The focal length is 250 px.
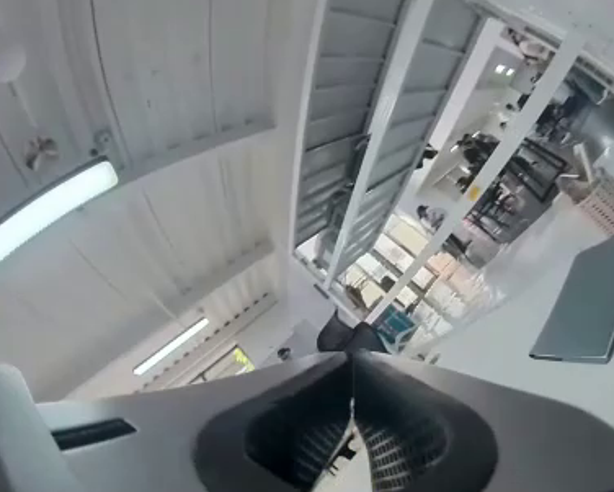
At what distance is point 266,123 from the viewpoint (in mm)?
2341

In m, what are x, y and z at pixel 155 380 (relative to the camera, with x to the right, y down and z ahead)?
(-3.177, 2.735, 4.545)

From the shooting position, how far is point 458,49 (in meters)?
0.85

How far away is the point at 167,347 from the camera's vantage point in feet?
10.62

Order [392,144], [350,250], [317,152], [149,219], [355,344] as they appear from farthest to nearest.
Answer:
1. [149,219]
2. [350,250]
3. [317,152]
4. [355,344]
5. [392,144]

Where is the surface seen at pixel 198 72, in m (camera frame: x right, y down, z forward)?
(-0.897, -1.323, 1.654)

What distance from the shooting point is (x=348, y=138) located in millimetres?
1609

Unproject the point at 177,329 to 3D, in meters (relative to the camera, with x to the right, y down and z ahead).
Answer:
(-2.167, 1.370, 3.899)

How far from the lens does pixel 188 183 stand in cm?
237.3

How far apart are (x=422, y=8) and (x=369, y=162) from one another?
0.62 m

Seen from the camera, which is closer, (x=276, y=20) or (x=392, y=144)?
(x=392, y=144)

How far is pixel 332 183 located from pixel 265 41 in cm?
139.3

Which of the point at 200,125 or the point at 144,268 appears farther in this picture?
the point at 144,268

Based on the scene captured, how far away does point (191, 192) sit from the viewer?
8.107 ft

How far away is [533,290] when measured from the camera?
0.41 metres

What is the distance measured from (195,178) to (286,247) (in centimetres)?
200.1

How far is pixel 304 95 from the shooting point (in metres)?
1.10

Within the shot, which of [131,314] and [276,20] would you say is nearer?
[276,20]

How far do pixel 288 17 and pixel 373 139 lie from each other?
1565mm

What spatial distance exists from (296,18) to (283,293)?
16.051 ft

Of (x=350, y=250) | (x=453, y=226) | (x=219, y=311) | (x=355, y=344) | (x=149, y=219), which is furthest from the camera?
(x=219, y=311)

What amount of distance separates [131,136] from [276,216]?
2.15 m

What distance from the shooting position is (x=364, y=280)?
673.6cm
